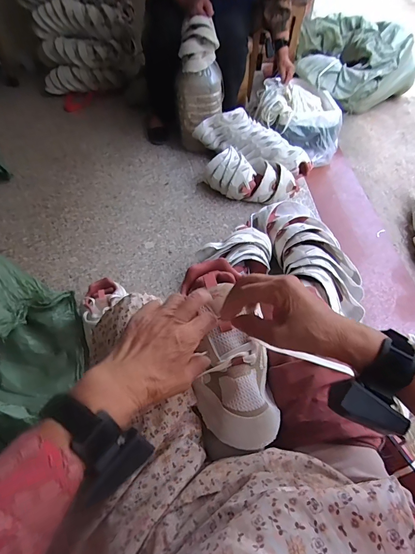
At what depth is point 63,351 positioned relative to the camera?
89.5cm

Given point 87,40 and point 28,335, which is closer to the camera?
point 28,335

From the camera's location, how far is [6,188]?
134.4 cm

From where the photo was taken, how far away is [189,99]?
1.445m

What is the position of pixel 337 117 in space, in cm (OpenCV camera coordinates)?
(58.1, -71.3, 146.1)

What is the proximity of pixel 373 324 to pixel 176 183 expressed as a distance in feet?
2.994

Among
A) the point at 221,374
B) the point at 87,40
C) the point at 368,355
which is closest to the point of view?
the point at 368,355

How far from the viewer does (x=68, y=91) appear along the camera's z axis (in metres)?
1.911

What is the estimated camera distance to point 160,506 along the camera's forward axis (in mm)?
319

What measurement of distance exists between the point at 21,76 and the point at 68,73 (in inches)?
16.83

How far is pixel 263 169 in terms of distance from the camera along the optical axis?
4.225 feet

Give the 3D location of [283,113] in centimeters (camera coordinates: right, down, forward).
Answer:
(33.2, -71.8, 143.4)

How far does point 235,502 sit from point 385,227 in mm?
1208

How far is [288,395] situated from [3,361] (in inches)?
30.65

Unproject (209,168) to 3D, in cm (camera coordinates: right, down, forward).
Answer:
(0.7, -42.1, 126.5)

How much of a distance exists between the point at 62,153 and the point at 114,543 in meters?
1.575

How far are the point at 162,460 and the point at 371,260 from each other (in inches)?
40.08

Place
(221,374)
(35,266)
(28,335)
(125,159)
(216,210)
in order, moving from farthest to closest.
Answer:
(125,159)
(216,210)
(35,266)
(28,335)
(221,374)

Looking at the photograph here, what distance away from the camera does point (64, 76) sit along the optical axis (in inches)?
71.61

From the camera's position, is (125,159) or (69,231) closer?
(69,231)

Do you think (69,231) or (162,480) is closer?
(162,480)

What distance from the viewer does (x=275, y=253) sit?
105.7cm

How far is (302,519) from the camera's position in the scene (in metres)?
0.233
